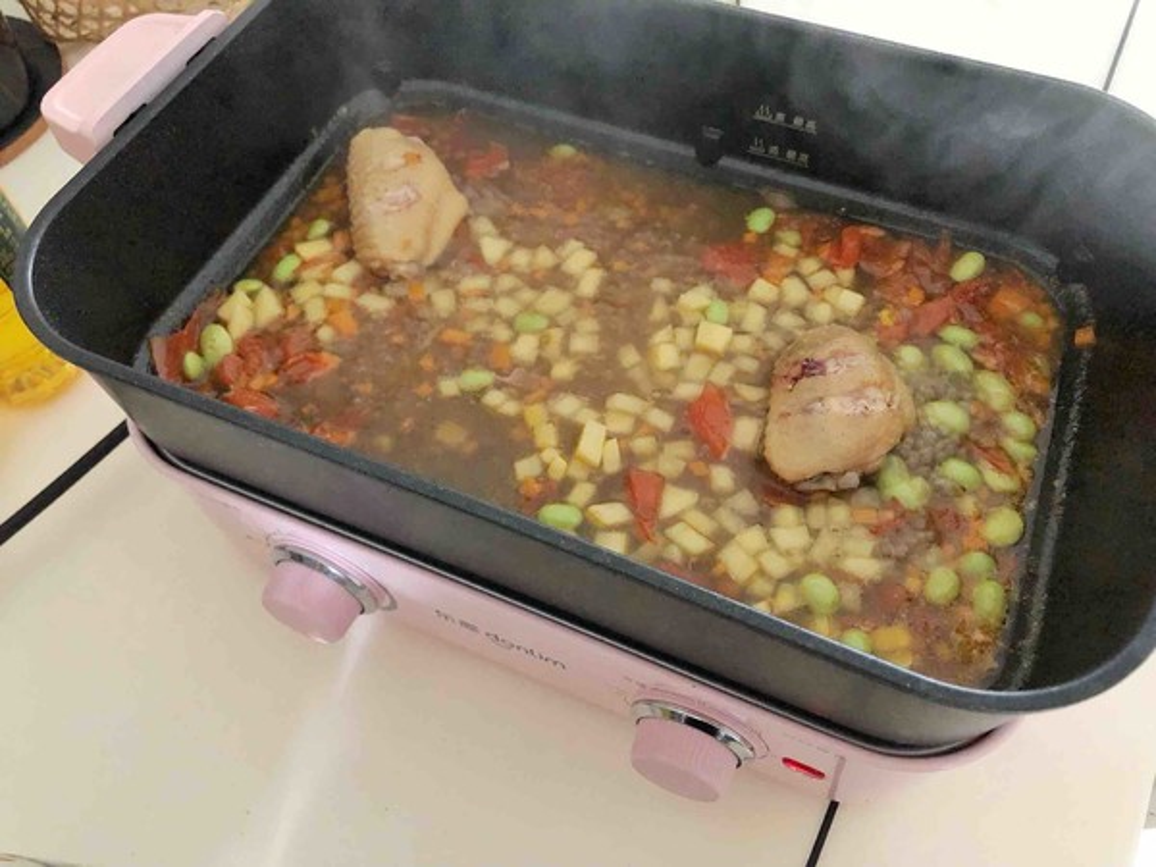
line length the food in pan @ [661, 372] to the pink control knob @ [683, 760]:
174 mm
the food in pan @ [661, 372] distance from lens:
643 mm
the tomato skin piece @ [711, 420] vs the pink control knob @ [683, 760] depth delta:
91 mm
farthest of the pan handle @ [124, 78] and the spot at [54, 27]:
the spot at [54, 27]
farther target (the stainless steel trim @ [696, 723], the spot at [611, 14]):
the spot at [611, 14]
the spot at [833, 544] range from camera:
593 mm
